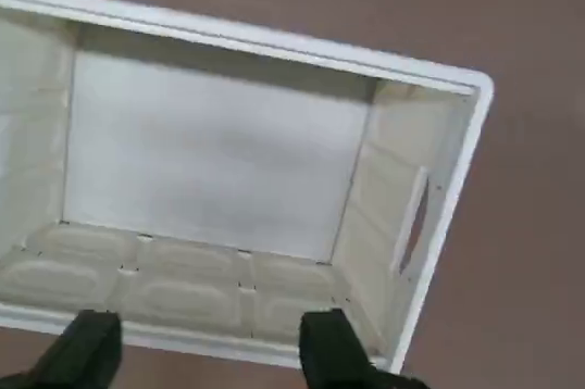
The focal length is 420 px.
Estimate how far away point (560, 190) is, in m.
0.576
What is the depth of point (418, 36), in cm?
51.9
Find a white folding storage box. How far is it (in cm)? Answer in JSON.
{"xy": [207, 178], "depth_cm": 53.1}
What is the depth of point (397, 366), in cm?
38.8
